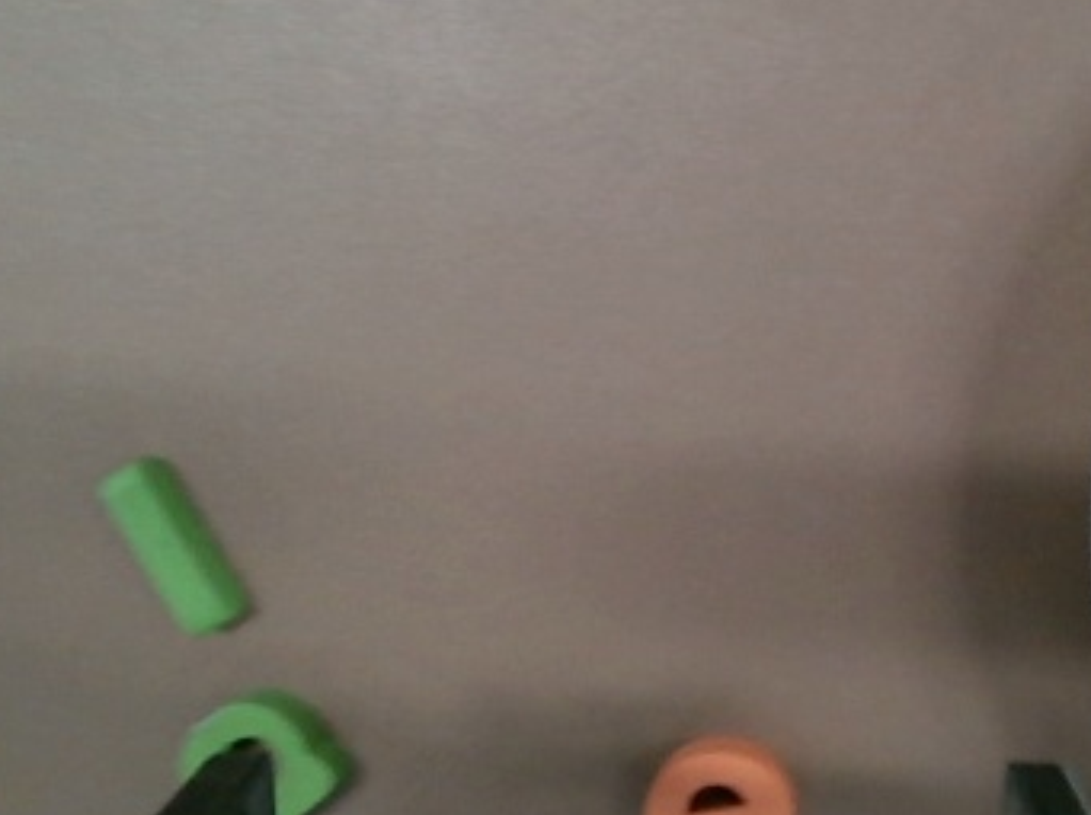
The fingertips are 0.051 m off the table.
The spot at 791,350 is 0.000 m above the table.
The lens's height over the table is 0.210 m.
